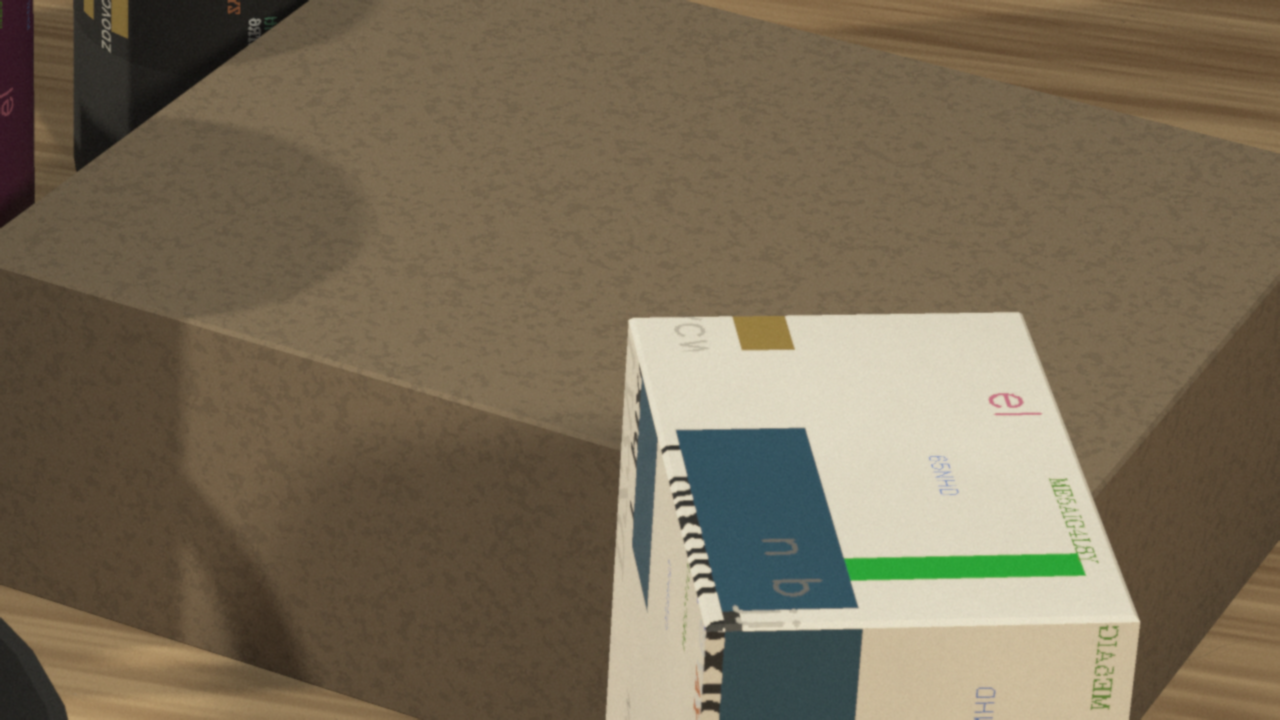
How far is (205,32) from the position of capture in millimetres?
1196

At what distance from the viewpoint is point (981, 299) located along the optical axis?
3.449ft

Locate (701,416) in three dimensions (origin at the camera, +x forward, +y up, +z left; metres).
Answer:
(0.834, -0.009, -0.010)

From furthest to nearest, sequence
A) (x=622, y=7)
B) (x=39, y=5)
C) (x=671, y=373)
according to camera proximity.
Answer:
(x=39, y=5)
(x=622, y=7)
(x=671, y=373)

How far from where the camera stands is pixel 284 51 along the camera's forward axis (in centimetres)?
113.4

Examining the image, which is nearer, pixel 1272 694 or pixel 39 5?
pixel 1272 694

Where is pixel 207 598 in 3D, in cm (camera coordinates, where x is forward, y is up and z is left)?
(105.6, -4.8, 8.8)

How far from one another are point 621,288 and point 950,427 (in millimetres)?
221

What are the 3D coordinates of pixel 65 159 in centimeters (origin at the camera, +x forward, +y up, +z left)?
(125.0, 4.8, 13.8)

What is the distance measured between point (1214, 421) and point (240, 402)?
19.6 cm

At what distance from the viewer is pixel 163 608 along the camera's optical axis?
1.06 metres

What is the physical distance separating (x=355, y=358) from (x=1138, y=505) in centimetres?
15.5

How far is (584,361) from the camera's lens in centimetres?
102.0

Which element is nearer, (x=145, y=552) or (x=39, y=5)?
(x=145, y=552)

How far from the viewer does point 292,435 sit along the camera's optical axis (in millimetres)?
1028

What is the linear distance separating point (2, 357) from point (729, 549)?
0.963ft

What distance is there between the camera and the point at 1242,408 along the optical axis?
106.6 centimetres

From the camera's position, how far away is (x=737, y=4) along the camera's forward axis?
52.94 inches

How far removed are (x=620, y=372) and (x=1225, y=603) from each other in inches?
6.15

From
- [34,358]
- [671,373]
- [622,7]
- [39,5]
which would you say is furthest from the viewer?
[39,5]

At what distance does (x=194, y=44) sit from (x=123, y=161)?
0.12 m

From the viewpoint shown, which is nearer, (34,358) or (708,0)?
(34,358)

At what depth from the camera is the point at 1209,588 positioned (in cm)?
107.9
